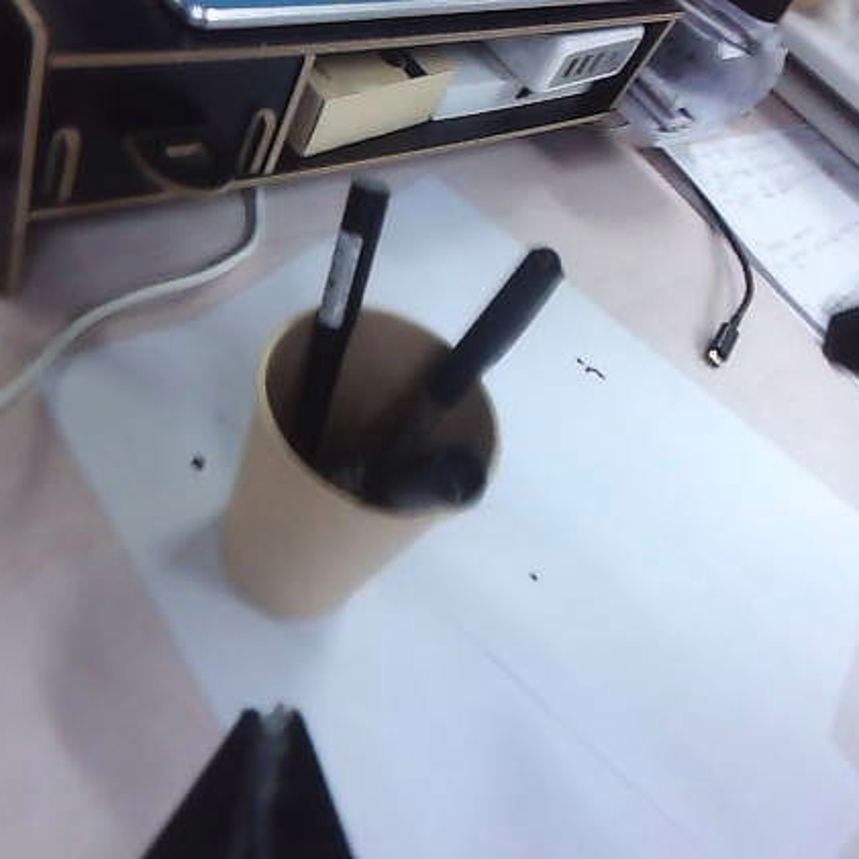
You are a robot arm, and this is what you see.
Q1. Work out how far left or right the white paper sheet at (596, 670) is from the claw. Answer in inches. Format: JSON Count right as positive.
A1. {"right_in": 3.7}

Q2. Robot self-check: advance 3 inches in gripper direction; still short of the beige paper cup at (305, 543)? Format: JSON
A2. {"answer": true}

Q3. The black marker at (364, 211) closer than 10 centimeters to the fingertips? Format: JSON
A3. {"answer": false}

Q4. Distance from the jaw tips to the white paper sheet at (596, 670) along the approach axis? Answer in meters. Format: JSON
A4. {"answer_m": 0.187}

